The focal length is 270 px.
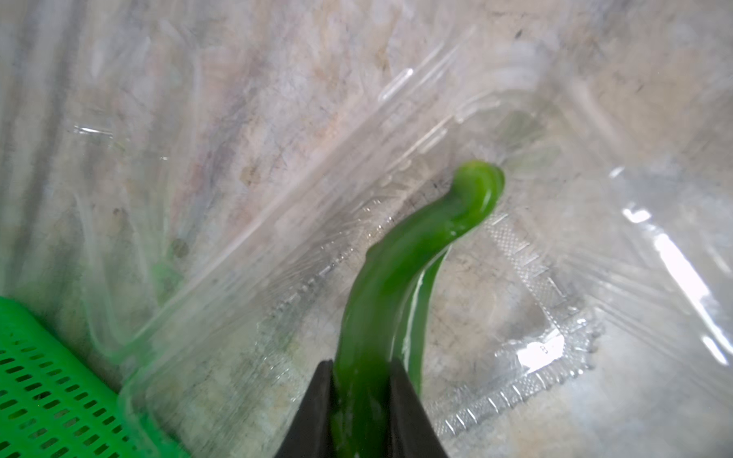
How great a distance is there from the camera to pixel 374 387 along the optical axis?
7.6cm

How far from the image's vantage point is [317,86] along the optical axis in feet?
0.391

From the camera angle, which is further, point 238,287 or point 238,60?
point 238,287

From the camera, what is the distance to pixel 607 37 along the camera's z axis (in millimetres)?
95

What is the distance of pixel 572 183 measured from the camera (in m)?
0.105

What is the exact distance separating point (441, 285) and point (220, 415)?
5.96 inches

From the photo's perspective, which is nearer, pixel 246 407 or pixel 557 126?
pixel 557 126

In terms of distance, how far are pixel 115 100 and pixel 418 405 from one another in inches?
7.75

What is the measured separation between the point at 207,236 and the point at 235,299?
36 millimetres

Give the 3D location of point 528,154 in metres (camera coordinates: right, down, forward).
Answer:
(0.063, -0.027, 0.106)

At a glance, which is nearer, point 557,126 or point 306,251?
point 557,126

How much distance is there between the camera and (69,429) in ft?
0.471

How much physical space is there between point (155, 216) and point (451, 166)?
15.8 centimetres

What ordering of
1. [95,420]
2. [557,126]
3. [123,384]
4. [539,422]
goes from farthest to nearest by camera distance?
[123,384]
[95,420]
[539,422]
[557,126]

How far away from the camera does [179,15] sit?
12.7 cm

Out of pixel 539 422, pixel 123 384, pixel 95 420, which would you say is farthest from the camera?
pixel 123 384

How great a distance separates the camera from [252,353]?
151 millimetres

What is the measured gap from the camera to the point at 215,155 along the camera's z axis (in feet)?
0.445

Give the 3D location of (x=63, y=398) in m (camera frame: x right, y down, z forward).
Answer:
(-0.171, 0.090, 0.153)

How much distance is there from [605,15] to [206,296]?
8.25 inches

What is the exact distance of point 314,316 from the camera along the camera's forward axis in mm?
139

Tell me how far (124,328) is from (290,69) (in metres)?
0.180

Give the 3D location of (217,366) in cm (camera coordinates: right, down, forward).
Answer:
(-8.7, 7.5, 15.9)
